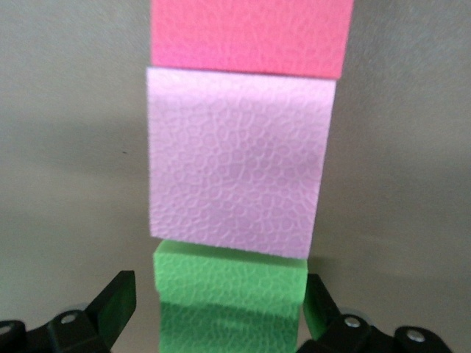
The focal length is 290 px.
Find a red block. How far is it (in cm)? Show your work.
Pixel: (250, 35)
Opposite edges: (151, 40), (346, 40)
Apparent size = 346 - 151 = 195 px
Physical size ≈ 6.2 cm
Depth = focal length · physical size / apparent size = 290 · 6.2 / 195 = 9.2 cm
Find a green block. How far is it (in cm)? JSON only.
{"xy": [229, 283], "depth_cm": 11.7}
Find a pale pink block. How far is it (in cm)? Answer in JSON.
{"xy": [237, 173], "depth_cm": 10.2}
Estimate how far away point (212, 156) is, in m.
0.102
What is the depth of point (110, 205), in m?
0.184
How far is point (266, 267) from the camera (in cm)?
11.3
